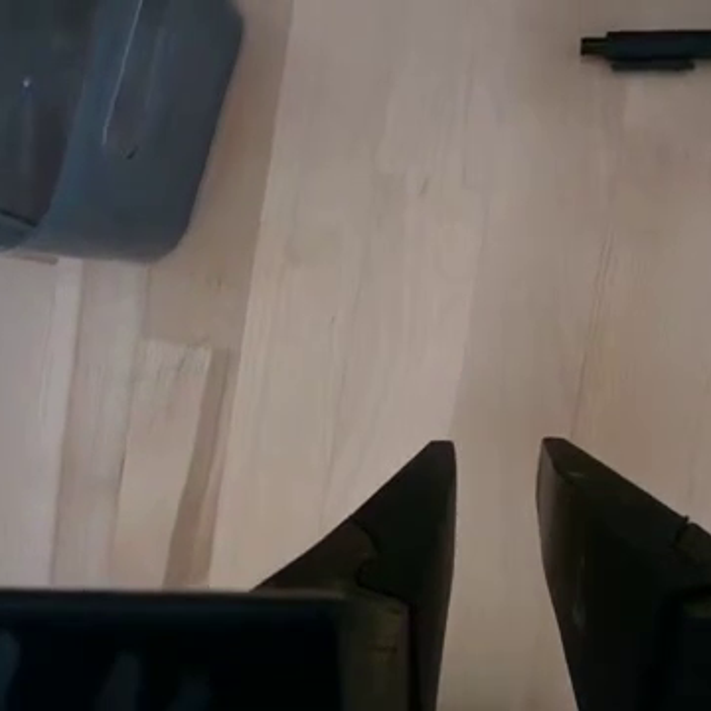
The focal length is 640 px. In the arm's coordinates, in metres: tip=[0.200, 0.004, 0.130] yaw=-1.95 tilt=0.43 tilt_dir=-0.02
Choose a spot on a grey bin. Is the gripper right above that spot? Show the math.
Grey bin: at (38, 119)
Where the gripper would land: (520, 429)
Offset right in the image ≈ -0.211 m
Offset up in the image ≈ 0.137 m
Image right, in the arm's axes = (cos(yaw), sin(yaw)) = (cos(-1.95), sin(-1.95)) = (-0.370, -0.929)
Image up, in the arm's axes = (-sin(yaw), cos(yaw)) = (0.929, -0.370)
Move = offset right * image right + offset up * image up = -0.211 * (-0.370, -0.929) + 0.137 * (0.929, -0.370) = (0.205, 0.145) m
Goal = tip + move = (0.200, 0.004) + (0.205, 0.145) = (0.405, 0.149) m
Distance to move = sqrt(0.205^2 + 0.145^2) = 0.251 m
Lined up (within 0.02 m)? 0.251 >= 0.02, so no
